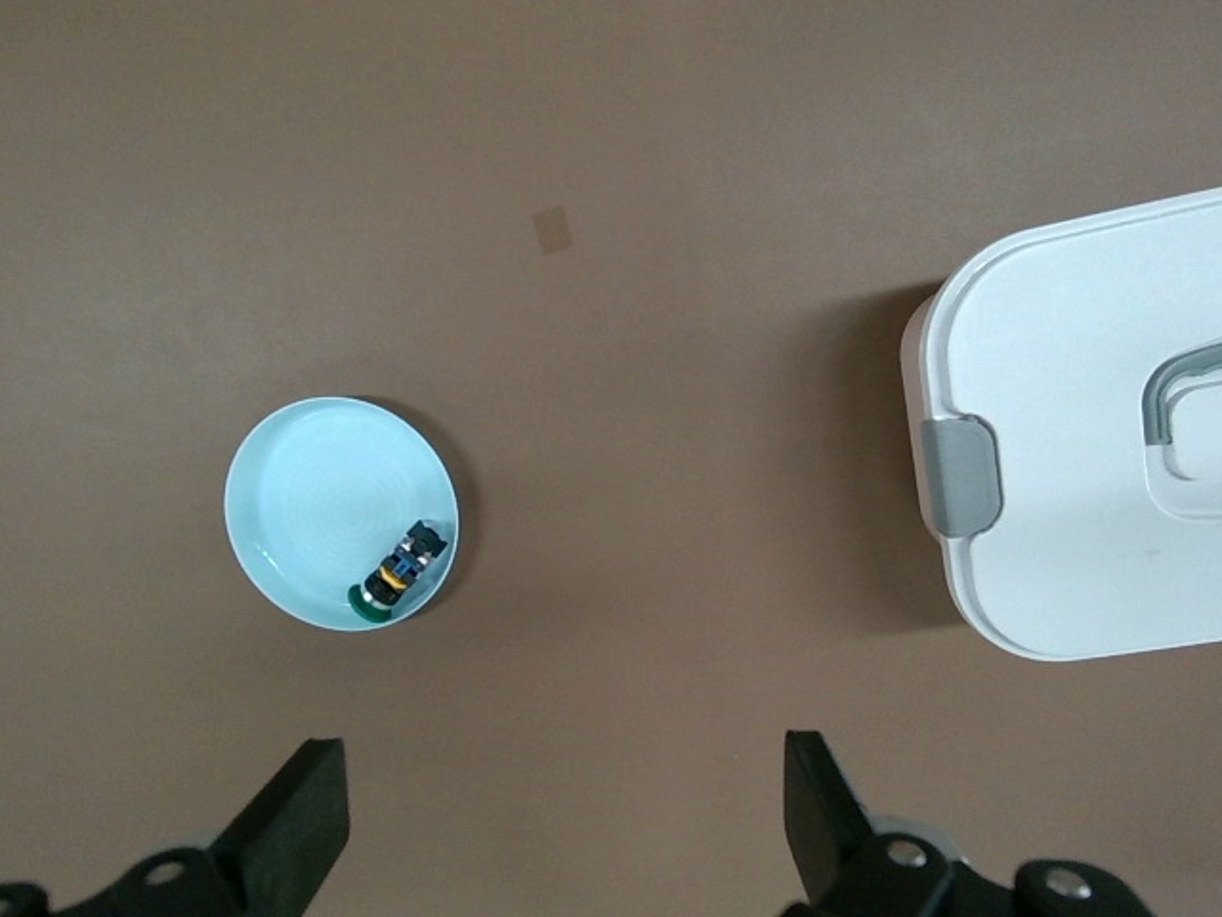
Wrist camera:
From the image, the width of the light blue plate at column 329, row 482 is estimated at 18 centimeters.
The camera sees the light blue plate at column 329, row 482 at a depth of 58 centimeters.
